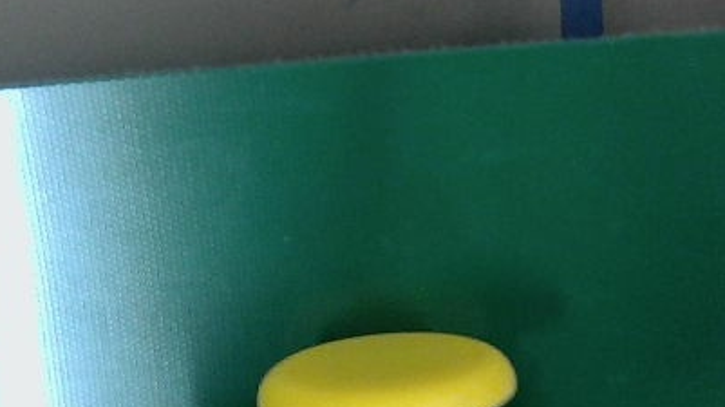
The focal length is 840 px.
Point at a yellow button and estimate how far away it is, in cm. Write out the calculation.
Location: (386, 398)
Opposite edges: (259, 397), (510, 397)
Apparent span = 510 - 259 = 251 px
Actual span ~ 4.0 cm
Distance = focal length * actual span / apparent span = 840 * 4.0 / 251 = 13.4 cm
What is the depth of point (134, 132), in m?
0.145
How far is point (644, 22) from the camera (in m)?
0.210
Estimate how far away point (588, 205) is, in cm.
14.5
